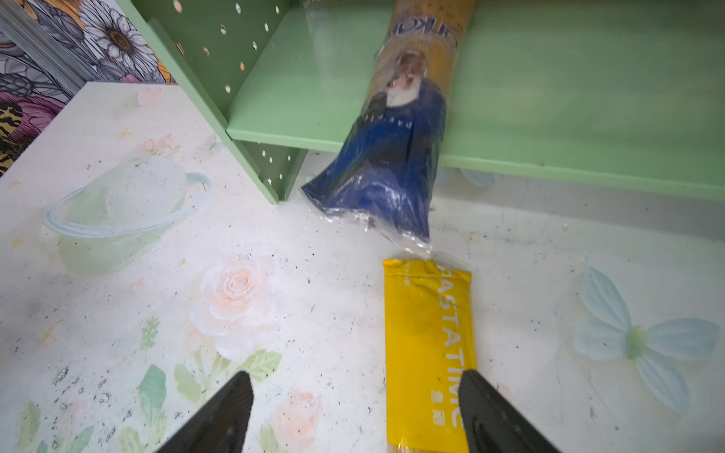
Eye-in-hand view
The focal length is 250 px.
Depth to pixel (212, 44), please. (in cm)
about 20.8 cm
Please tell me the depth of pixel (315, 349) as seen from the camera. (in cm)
about 26.0 cm
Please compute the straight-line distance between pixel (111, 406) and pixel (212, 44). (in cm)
about 34.9 cm
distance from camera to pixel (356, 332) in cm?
about 26.1 cm
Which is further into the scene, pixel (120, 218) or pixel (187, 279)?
pixel (120, 218)
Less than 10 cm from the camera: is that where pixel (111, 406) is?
no
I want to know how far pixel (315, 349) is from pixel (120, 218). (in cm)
about 34.9 cm
